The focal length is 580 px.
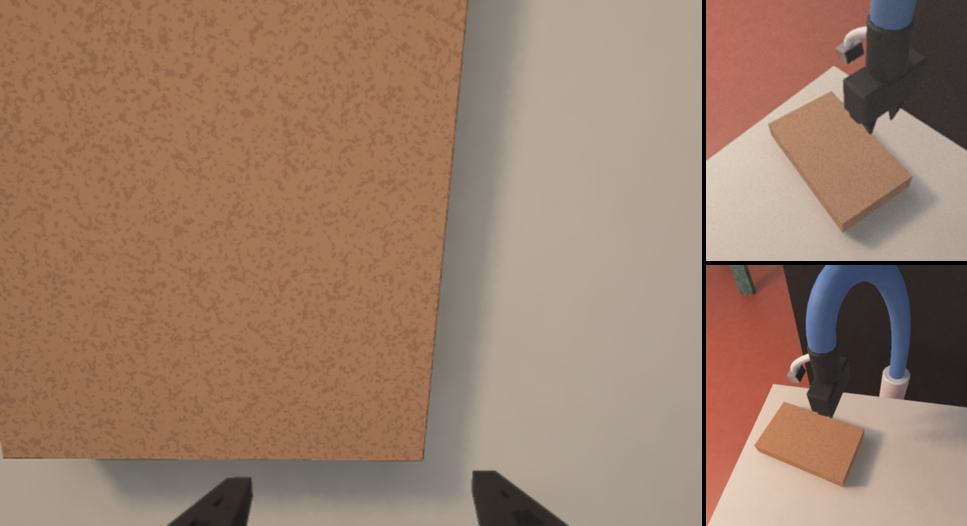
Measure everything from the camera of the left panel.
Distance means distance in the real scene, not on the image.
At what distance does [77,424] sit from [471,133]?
0.602ft

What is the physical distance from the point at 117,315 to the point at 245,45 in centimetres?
10.1

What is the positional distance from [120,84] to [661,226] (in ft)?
0.704

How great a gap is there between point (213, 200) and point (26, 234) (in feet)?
0.201

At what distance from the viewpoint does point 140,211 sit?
196 millimetres

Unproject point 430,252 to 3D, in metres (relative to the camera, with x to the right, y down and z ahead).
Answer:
(0.028, -0.004, 0.201)

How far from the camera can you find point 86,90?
7.24 inches

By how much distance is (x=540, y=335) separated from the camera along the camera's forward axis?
256 mm

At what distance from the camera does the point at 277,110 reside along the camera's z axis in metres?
0.186

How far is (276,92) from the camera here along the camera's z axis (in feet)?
0.605

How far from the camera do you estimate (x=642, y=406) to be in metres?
0.269

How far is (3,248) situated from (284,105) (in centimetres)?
10.3

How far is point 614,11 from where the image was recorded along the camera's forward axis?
0.215 m

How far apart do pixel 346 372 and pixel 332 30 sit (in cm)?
11.7

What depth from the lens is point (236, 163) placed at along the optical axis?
191 mm

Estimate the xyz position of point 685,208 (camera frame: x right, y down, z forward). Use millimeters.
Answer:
(143, -23, 239)

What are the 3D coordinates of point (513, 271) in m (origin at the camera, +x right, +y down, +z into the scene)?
(0.070, 0.004, 0.247)

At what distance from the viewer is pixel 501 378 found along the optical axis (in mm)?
263
